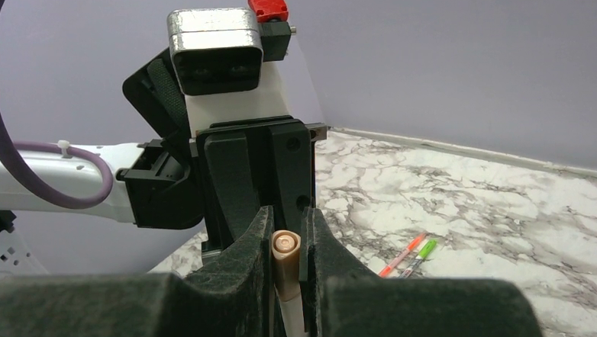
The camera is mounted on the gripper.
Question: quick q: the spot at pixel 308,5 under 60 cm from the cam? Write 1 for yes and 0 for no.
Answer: 0

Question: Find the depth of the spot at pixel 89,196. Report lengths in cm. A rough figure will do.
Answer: 27 cm

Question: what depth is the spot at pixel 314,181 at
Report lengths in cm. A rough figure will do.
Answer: 18 cm

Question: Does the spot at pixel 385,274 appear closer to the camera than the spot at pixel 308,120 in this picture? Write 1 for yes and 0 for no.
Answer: 1

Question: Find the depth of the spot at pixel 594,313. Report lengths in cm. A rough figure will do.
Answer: 38 cm

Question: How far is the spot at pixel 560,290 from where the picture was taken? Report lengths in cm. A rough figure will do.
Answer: 41 cm

